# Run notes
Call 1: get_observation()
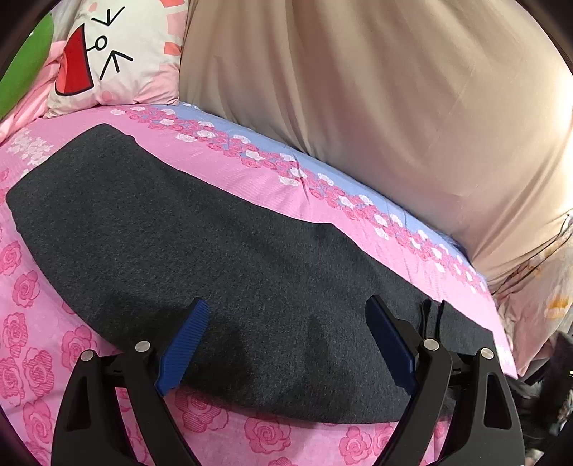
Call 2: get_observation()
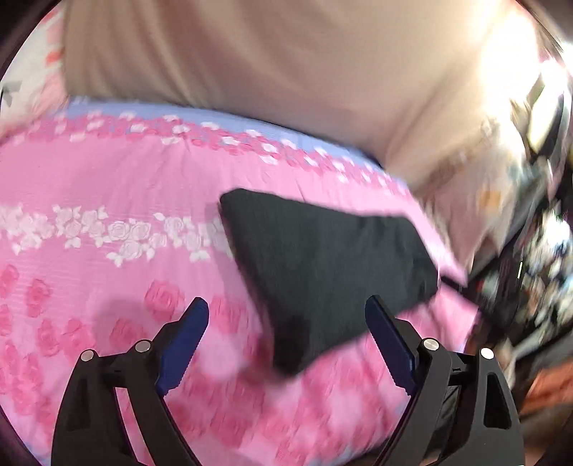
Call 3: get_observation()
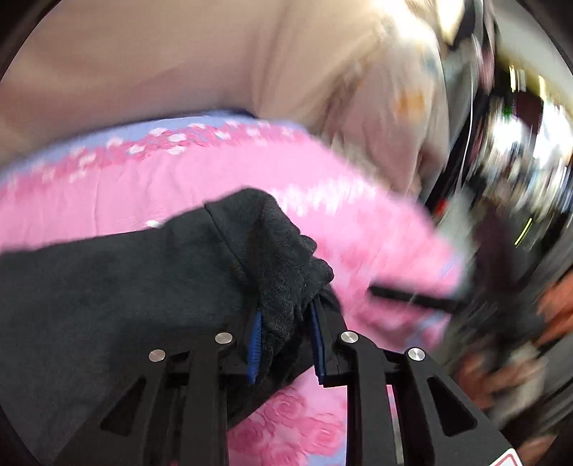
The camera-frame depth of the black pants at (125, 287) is 13cm.
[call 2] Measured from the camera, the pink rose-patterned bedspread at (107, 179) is 21cm away.
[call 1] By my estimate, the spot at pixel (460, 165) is 37cm from the camera.
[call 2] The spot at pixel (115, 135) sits 27cm from the camera.
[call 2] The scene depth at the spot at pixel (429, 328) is 29cm.
